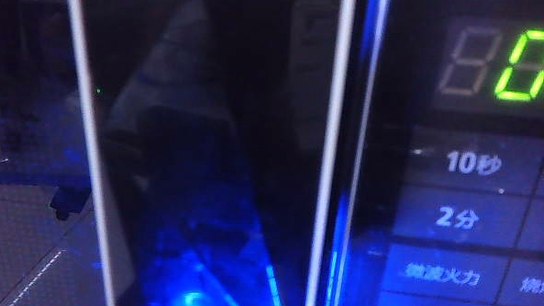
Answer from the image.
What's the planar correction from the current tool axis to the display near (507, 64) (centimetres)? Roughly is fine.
6cm to the right, 5cm up
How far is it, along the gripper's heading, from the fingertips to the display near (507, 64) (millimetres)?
17mm
